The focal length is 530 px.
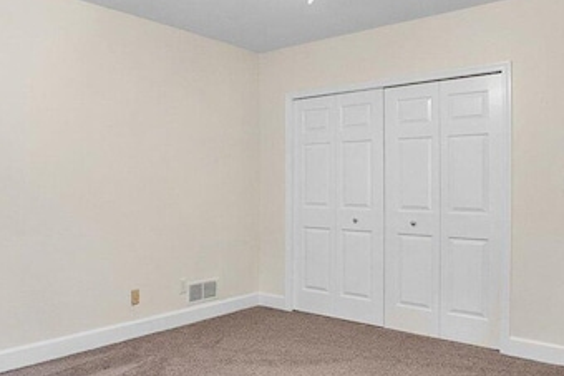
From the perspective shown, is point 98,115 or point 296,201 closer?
point 98,115

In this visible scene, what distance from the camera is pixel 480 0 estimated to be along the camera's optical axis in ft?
13.0

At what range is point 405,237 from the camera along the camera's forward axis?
14.4 feet

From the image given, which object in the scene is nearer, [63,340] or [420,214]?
[63,340]

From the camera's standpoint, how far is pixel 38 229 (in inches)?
128

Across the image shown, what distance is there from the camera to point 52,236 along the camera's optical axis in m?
3.32

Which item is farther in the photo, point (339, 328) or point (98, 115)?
point (339, 328)

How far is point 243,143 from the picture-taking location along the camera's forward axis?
5007 millimetres

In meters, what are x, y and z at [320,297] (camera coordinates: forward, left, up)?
(4.82, -0.33, -0.99)

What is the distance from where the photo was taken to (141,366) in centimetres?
319

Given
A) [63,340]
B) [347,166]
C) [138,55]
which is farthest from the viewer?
[347,166]

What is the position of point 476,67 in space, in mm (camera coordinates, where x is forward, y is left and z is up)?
(4090, -1342, 844)

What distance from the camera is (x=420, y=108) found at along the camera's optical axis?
4348 millimetres

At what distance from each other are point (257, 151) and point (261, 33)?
45.1 inches

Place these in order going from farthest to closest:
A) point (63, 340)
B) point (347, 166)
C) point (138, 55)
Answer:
point (347, 166) > point (138, 55) > point (63, 340)

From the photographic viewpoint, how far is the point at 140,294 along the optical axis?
392cm

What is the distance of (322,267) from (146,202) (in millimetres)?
1730

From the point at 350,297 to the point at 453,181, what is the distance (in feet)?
4.19

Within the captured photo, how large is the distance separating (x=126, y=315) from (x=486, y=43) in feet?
10.6

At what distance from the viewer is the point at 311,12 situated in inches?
158

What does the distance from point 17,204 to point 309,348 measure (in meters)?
2.23

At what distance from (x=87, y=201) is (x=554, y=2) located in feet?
11.0

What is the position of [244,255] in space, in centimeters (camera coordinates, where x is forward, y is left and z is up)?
(497, 37, -65)
